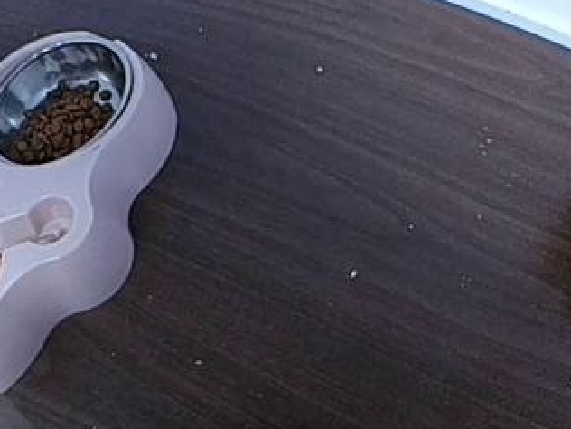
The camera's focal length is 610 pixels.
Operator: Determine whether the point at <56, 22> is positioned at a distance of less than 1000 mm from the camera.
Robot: Yes.
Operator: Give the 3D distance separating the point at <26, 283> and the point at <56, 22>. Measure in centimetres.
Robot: 29.4 cm.
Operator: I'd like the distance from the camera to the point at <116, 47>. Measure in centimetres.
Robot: 42.6 cm.
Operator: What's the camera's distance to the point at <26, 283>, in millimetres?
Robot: 343 mm.
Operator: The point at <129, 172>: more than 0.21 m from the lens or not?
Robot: Yes.
